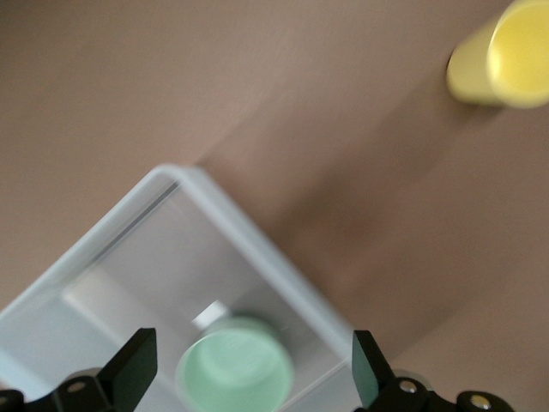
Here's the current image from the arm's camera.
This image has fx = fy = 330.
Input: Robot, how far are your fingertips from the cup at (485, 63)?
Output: The gap is 10.8 in.
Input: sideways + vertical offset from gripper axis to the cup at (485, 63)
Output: It's 7.0 in right and 6.7 in up in the gripper's frame.
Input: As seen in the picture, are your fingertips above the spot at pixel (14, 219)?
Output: No.
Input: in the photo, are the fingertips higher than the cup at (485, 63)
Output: No.
